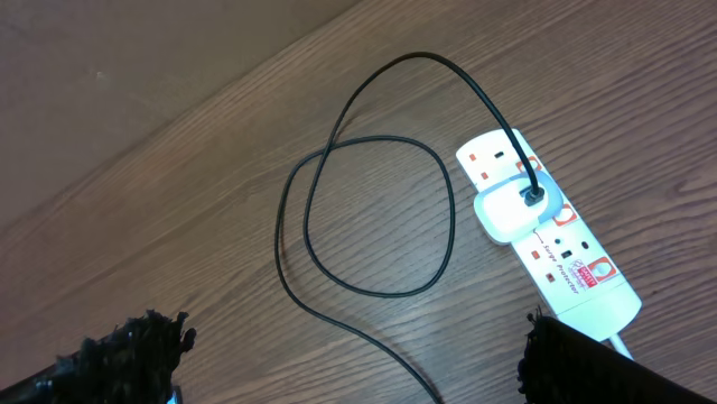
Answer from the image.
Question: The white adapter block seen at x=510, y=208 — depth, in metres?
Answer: 0.307

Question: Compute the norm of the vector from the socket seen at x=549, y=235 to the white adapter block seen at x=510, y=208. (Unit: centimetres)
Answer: 5.1

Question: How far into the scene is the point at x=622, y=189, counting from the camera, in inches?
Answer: 13.2

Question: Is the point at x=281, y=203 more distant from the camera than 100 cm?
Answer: No

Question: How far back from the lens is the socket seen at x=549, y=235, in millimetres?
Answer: 323

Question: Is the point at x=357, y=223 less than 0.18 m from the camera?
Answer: No

